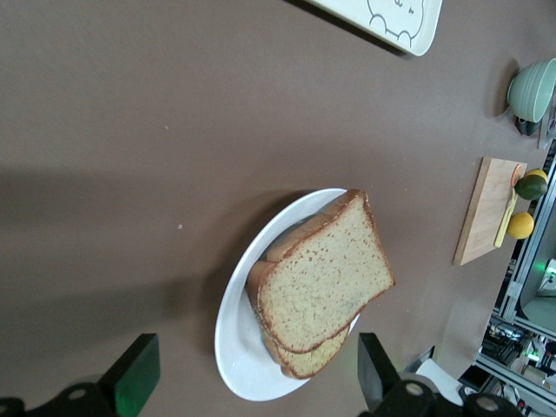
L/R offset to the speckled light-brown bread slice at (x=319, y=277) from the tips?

44 millimetres right

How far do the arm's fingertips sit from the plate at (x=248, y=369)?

170 millimetres

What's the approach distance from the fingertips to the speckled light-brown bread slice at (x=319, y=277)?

133 millimetres

